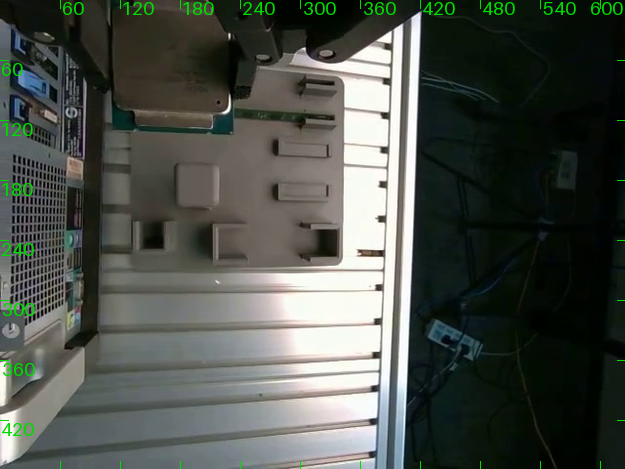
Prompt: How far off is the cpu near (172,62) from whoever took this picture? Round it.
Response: ~0.15 m

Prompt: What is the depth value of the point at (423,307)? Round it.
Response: ~1.32 m

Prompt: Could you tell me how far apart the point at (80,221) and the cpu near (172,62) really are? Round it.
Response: ~0.21 m

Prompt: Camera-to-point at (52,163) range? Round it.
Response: ~0.25 m

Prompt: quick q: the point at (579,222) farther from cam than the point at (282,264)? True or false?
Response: true

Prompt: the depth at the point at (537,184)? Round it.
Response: ~1.46 m

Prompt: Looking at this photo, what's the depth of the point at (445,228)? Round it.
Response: ~1.34 m

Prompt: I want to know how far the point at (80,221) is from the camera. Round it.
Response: ~0.30 m

